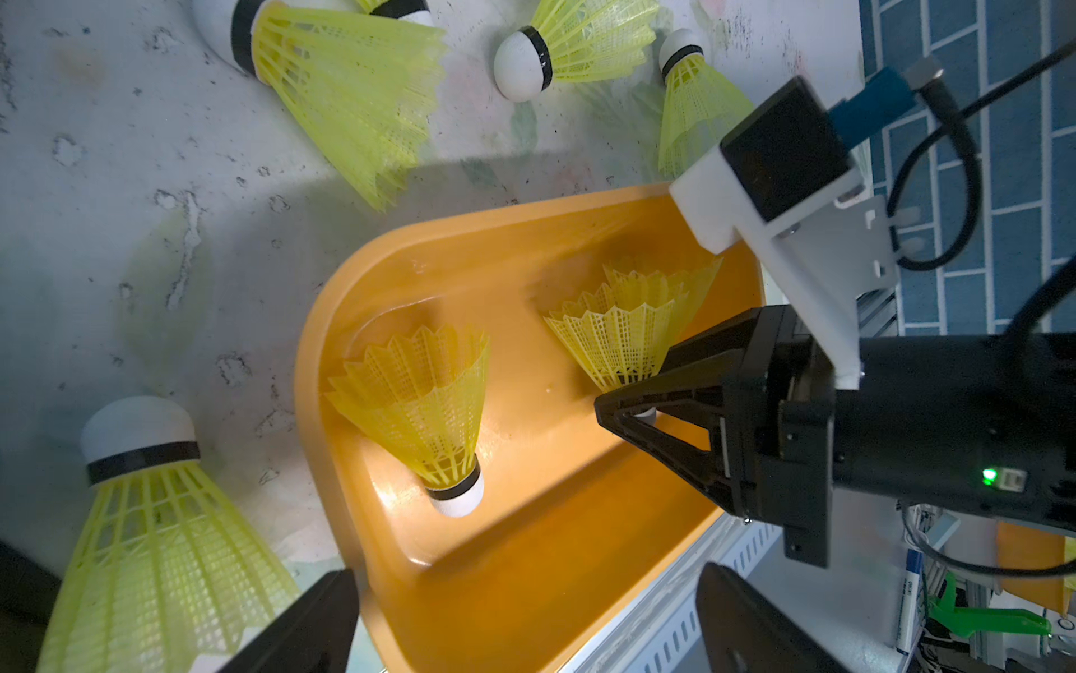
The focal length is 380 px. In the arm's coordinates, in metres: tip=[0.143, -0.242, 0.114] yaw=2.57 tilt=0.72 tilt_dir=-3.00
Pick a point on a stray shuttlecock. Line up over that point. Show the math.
Stray shuttlecock: pixel (353, 71)
Where the gripper would land: (428, 482)
Error right in the image ≈ -0.028 m
Error up in the image ≈ 0.142 m
Image right, in the arm's axes = (cos(yaw), sin(yaw)) = (cos(2.57), sin(2.57)) = (-0.841, 0.541)
Image up, in the arm's axes = (-sin(yaw), cos(yaw)) = (-0.541, -0.841)
Move = error right × image right + error up × image up = -0.028 × (-0.841, 0.541) + 0.142 × (-0.541, -0.841) = (-0.053, -0.135) m
Target = tip + move = (0.143, -0.242) + (-0.053, -0.135) = (0.090, -0.377) m
Distance to move = √((-0.053)² + (-0.135)²) = 0.145 m
Lined up before moving (within 0.02 m)? 0.145 ≥ 0.02, so no
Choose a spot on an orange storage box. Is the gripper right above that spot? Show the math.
Orange storage box: pixel (495, 590)
Where the gripper would land: (428, 482)
Error right in the image ≈ 0.033 m
Error up in the image ≈ -0.055 m
Image right, in the arm's axes = (cos(yaw), sin(yaw)) = (cos(2.57), sin(2.57)) = (-0.841, 0.541)
Image up, in the arm's axes = (-sin(yaw), cos(yaw)) = (-0.541, -0.841)
Move = error right × image right + error up × image up = 0.033 × (-0.841, 0.541) + (-0.055) × (-0.541, -0.841) = (0.002, 0.064) m
Target = tip + move = (0.143, -0.242) + (0.002, 0.064) = (0.145, -0.178) m
Distance to move = √(0.002² + 0.064²) = 0.064 m
Lined up (within 0.02 m)? 0.064 ≥ 0.02, so no
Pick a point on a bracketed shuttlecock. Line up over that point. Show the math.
Bracketed shuttlecock: pixel (416, 422)
Where the gripper would land: (428, 482)
Error right in the image ≈ -0.011 m
Error up in the image ≈ 0.028 m
Image right, in the arm's axes = (cos(yaw), sin(yaw)) = (cos(2.57), sin(2.57)) = (-0.841, 0.541)
Image up, in the arm's axes = (-sin(yaw), cos(yaw)) = (-0.541, -0.841)
Move = error right × image right + error up × image up = -0.011 × (-0.841, 0.541) + 0.028 × (-0.541, -0.841) = (-0.006, -0.029) m
Target = tip + move = (0.143, -0.242) + (-0.006, -0.029) = (0.137, -0.271) m
Distance to move = √((-0.006)² + (-0.029)²) = 0.030 m
Lined up before moving (within 0.02 m)? 0.030 ≥ 0.02, so no
